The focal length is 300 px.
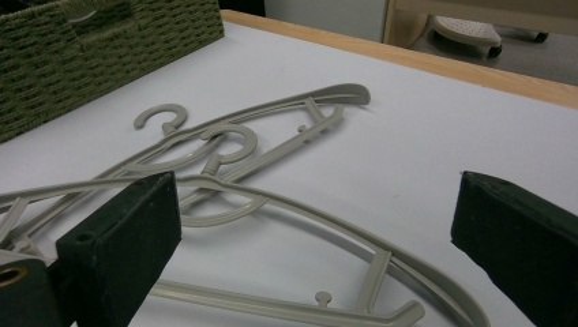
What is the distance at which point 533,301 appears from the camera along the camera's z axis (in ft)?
0.22

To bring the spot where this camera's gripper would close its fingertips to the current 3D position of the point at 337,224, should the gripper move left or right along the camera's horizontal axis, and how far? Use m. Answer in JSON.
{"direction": "right", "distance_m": 0.029}

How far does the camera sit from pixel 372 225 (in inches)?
9.50

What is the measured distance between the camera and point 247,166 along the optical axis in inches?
11.26

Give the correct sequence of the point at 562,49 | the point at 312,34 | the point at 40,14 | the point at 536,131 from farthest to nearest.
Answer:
the point at 562,49, the point at 312,34, the point at 40,14, the point at 536,131

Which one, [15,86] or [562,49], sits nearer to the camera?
[15,86]

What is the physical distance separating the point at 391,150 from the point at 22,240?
13.17 inches

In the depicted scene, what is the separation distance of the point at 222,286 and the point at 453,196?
20.4cm

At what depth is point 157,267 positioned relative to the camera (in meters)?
0.08

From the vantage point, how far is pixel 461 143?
0.30 meters

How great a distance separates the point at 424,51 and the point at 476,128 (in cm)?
162.9

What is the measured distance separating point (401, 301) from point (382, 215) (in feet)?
0.23

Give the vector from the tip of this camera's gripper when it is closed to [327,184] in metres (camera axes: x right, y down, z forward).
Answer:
(0.028, 0.013, 0.164)

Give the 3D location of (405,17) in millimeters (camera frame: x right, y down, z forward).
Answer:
(601, -752, 1512)

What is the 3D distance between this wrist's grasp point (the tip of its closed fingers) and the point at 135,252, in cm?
6.4

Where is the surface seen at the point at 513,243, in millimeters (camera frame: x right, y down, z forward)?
(55, 19, 72)

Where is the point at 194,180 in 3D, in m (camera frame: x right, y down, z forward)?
(-0.084, 0.015, 0.264)

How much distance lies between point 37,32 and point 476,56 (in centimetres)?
188.2

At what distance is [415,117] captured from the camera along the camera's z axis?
33.4 centimetres

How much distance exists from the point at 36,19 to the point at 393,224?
44.4 centimetres

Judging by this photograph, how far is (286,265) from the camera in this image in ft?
0.73

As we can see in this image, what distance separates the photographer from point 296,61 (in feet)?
1.48

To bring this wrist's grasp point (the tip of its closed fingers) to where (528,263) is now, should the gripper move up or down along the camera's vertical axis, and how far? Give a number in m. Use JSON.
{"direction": "down", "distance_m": 0.017}

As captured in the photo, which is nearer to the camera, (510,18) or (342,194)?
(342,194)

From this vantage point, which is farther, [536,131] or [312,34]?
[312,34]

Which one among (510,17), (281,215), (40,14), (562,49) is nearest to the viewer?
(281,215)

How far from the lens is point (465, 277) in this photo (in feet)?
0.68
